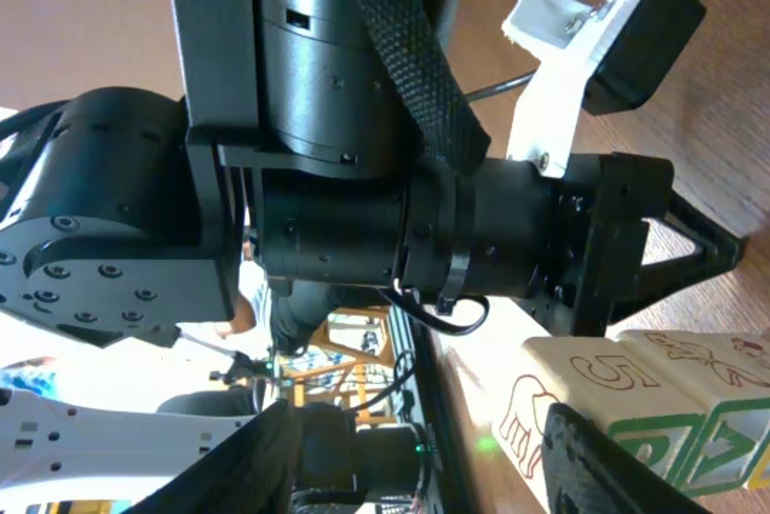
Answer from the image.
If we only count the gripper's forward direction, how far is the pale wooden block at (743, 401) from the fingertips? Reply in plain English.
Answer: 0.8cm ahead.
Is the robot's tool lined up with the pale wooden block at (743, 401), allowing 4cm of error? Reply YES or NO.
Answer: NO
